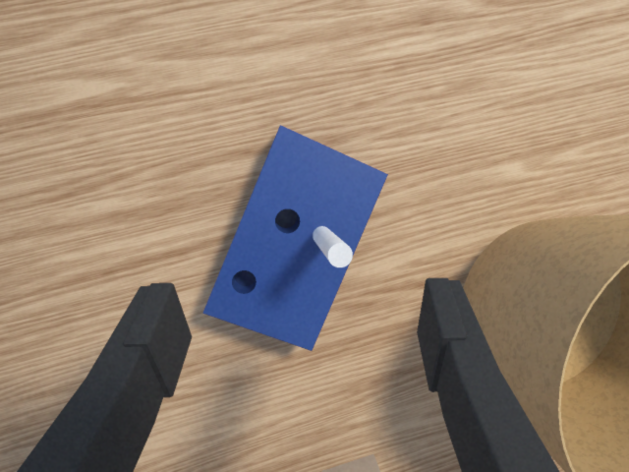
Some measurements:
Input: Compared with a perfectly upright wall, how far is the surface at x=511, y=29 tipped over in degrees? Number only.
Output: 90
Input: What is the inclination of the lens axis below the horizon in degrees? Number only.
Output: 80
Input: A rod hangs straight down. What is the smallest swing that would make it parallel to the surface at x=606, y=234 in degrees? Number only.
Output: 3
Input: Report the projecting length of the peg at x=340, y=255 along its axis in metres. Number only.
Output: 0.062
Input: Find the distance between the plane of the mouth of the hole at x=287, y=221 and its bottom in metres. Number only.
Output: 0.026
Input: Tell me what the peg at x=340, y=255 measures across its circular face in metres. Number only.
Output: 0.010
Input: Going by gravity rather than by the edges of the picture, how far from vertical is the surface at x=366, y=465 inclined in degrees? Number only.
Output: 0
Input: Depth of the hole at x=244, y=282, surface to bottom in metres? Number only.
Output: 0.017
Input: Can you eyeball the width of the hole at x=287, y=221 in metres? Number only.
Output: 0.014
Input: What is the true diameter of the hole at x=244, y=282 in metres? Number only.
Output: 0.013
